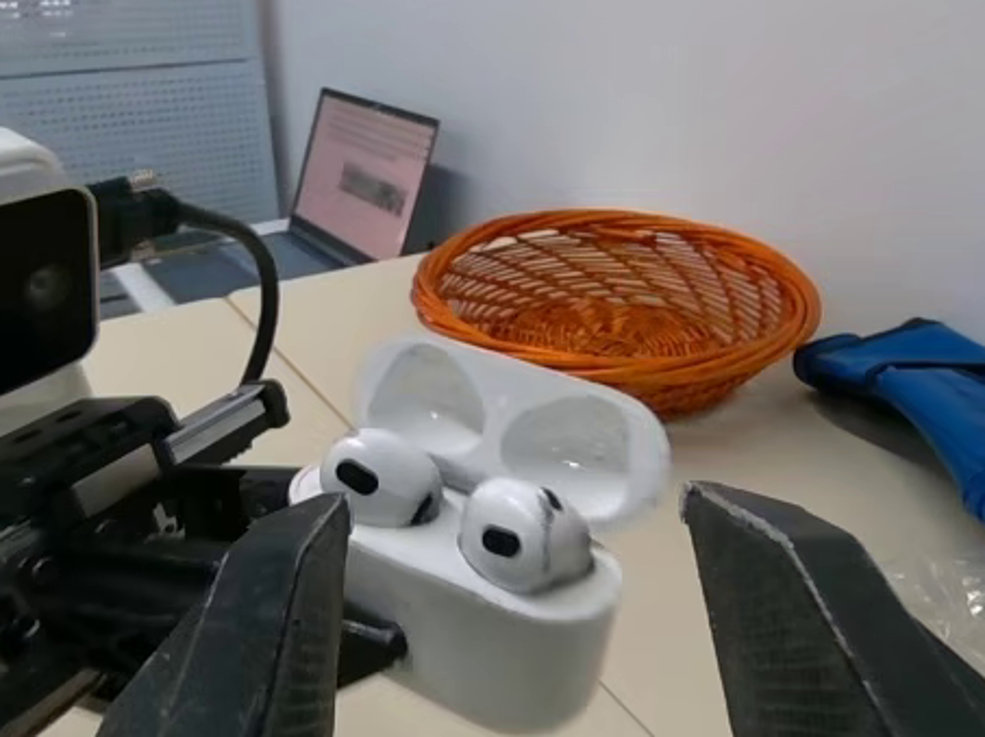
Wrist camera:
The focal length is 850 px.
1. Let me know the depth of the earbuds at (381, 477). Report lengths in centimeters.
14.4 cm
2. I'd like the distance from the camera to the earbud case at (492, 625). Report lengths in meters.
0.130 m
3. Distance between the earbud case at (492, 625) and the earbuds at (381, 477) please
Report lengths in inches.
1.2 in
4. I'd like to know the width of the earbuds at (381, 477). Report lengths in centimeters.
2.1 cm
